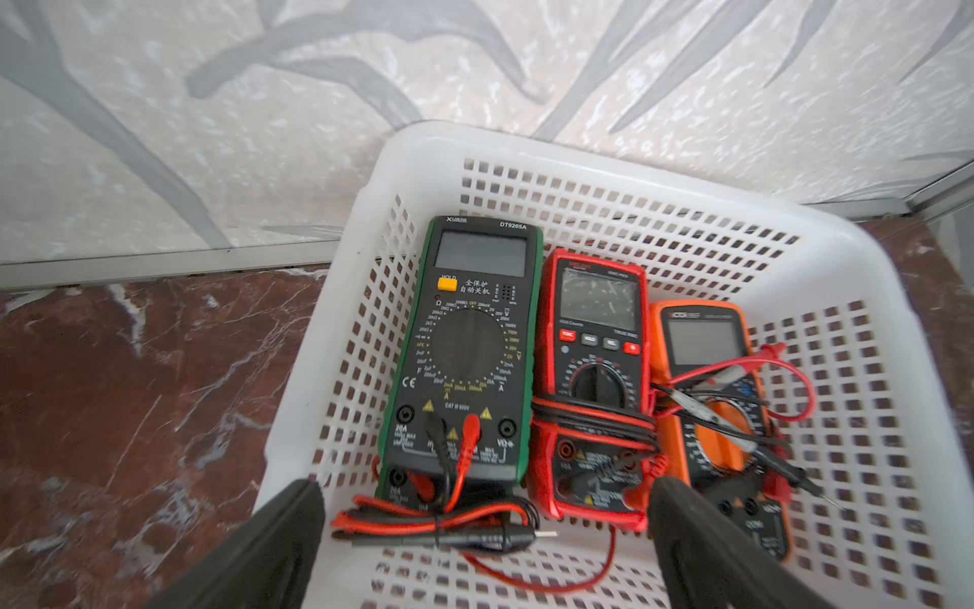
The red-cased multimeter at (596, 368) is positioned to the gripper's right.
The alignment correction needed for the low white perforated plastic basket at (475, 142) in the gripper's frame is 0.3 inches to the left and 2.9 inches up.
Relative to the camera, the orange-cased multimeter at (722, 401) sits at a depth of 9.6 inches.
The left/right gap between the gripper fingers and the green-edged black multimeter at (469, 347) measures 0.4 inches to the left.
Relative to the camera, the low white perforated plastic basket at (475, 142) sits at a depth of 9.0 inches.
The gripper's remaining advance to be level with the green-edged black multimeter at (469, 347) is 4.3 inches.
For the fingertips to be even with the red-cased multimeter at (596, 368), the arm must advance 4.9 inches.
